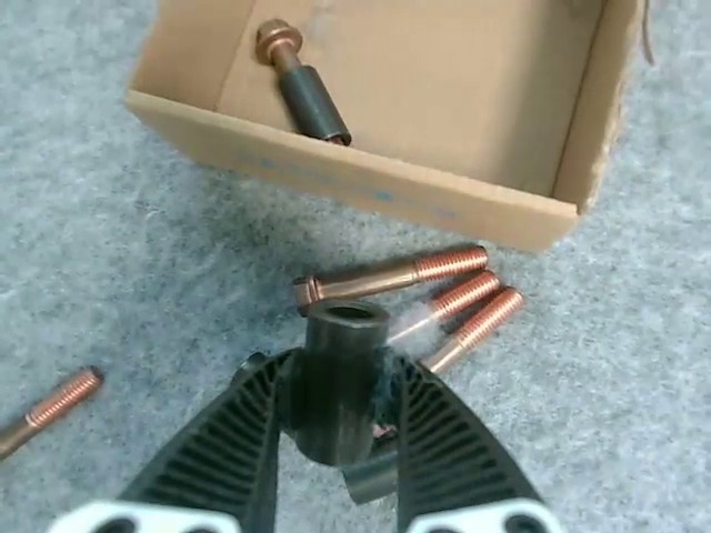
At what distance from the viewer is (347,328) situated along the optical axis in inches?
4.37

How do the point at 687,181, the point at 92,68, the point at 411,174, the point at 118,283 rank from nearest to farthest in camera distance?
the point at 411,174, the point at 687,181, the point at 118,283, the point at 92,68

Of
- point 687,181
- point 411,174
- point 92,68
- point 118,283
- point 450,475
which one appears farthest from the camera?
point 92,68

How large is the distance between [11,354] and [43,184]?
7.5 cm

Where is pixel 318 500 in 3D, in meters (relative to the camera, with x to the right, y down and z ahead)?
(-0.019, 0.087, 0.188)

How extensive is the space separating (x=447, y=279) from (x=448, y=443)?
4.25 inches

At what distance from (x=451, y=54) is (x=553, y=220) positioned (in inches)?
3.84

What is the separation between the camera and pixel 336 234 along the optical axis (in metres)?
0.20

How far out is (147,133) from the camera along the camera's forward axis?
22.2 centimetres

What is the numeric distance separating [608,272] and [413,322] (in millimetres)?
75

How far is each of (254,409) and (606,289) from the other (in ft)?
0.47

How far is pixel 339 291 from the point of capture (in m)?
0.19

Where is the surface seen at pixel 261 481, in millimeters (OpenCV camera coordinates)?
(-19, 37, 87)

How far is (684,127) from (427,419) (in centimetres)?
16.7

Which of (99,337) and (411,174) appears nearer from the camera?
(411,174)

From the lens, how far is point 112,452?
0.20 m

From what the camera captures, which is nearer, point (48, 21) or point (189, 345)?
point (189, 345)

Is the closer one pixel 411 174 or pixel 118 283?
pixel 411 174

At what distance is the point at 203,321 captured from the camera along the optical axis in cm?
20.4

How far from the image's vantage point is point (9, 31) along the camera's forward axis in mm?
242

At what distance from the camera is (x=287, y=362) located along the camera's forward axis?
0.385ft

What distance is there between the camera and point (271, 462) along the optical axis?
0.310 feet

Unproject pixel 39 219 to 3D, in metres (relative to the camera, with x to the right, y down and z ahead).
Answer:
(-0.145, -0.021, 0.221)
